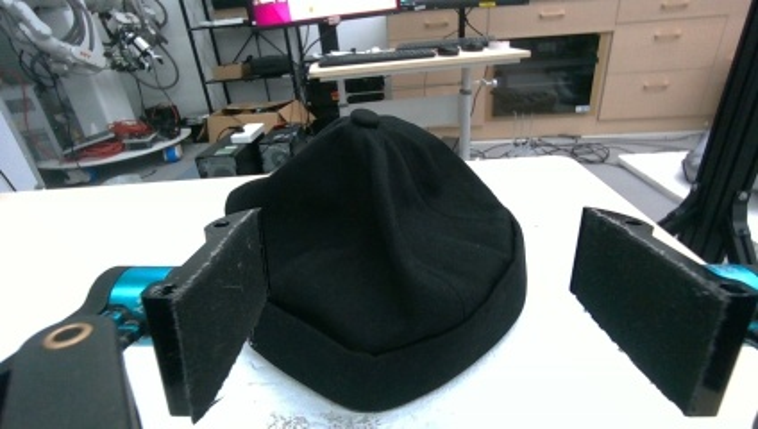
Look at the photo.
Query: Would the black knit hat at pixel x=385, y=242 make it through a 93 millimetres-wide passage?
Result: No.
Query: Could you estimate how far the black knit hat at pixel x=385, y=242 is from the camera? Tell me briefly.
Result: It's 184 millimetres away.
